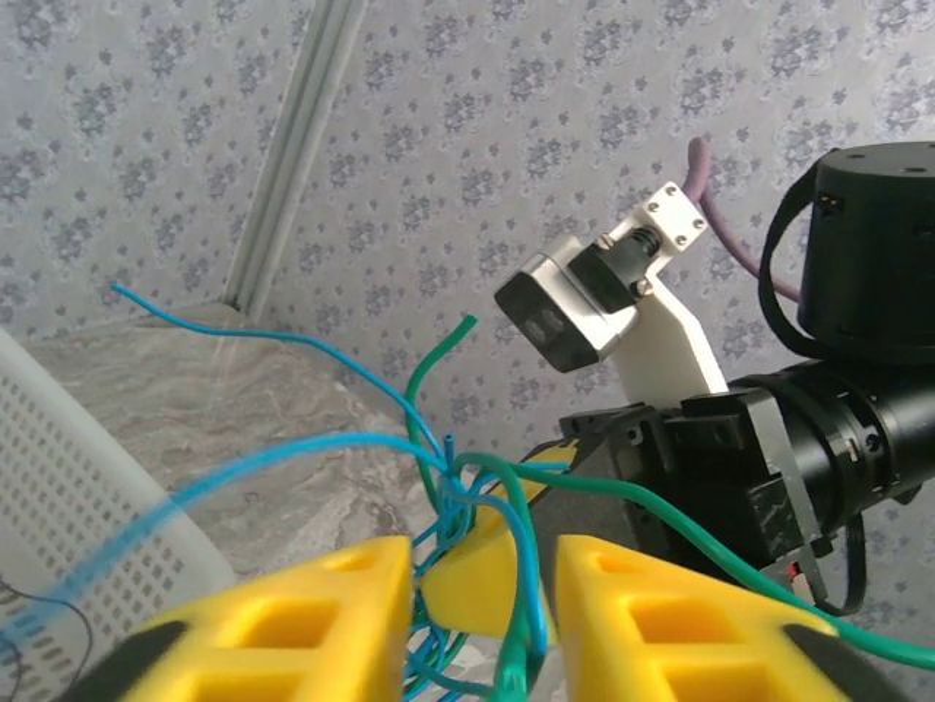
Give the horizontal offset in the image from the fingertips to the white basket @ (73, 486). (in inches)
10.2 inches to the left
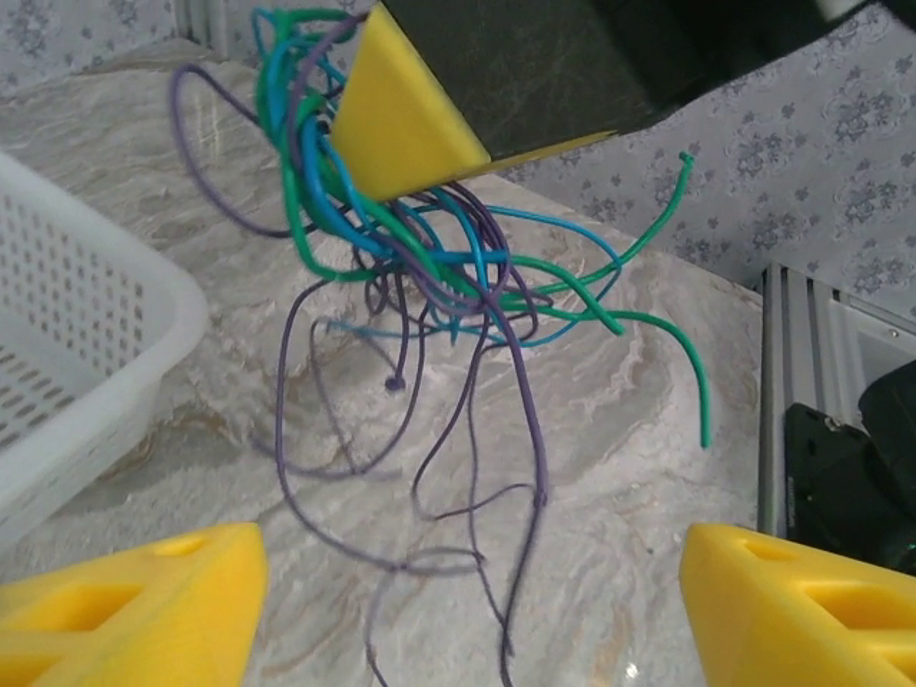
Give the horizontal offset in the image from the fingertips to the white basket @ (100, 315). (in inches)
7.8 inches to the left
